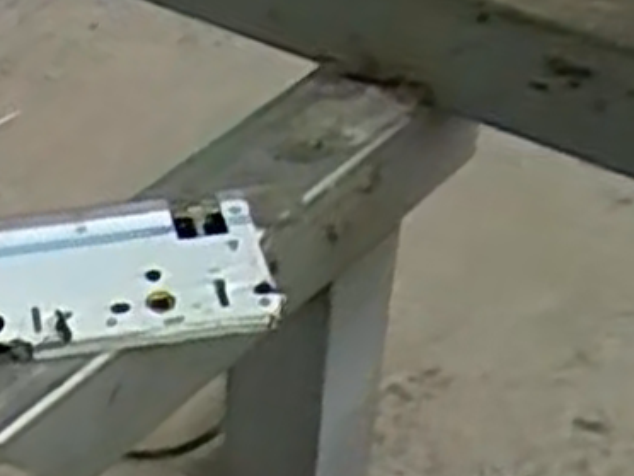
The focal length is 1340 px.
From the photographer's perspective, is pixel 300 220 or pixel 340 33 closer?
pixel 300 220

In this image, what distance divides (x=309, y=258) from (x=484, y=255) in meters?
0.522

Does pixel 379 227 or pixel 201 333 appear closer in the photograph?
pixel 201 333

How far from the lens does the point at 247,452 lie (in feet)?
3.504

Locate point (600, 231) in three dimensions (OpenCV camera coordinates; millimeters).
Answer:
(262, -5, 1330)

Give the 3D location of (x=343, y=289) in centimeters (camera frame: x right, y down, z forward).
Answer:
(1.6, 3.2, 85.2)

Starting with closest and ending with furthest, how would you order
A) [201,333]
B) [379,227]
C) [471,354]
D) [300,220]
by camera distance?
1. [201,333]
2. [300,220]
3. [379,227]
4. [471,354]

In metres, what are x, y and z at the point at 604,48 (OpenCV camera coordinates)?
(0.151, -0.101, 0.764)

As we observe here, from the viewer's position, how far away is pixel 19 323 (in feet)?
2.093

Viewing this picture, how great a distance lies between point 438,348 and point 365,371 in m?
0.307

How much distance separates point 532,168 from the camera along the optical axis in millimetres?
1323

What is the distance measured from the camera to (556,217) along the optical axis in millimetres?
1326

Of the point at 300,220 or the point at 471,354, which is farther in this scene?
the point at 471,354

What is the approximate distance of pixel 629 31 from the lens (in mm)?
778

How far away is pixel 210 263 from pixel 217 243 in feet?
0.048

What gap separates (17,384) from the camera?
2.065 ft

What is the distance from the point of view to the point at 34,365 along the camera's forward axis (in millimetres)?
633

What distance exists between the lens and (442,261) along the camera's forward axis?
4.226ft

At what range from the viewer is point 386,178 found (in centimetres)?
83.3

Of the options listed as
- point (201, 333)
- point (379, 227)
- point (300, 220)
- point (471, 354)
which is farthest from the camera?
point (471, 354)

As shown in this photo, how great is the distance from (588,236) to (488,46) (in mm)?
585

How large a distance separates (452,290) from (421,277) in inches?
1.20

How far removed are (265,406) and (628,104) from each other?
1.307ft
